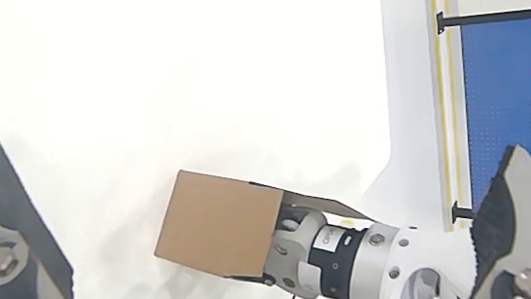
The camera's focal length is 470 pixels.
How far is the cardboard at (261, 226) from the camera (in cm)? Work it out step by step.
Physical span ≈ 7.2 cm
Edges: (250, 277), (270, 186)
Span in the image = √((270 − 250)² + (277 − 186)²) = 93 px
Distance from the camera = focal length × physical span / span in the image = 470 × 7.2 / 93 = 36.4 cm
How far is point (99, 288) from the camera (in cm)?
36.5
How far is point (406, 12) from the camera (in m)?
2.76
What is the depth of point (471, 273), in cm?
28.3
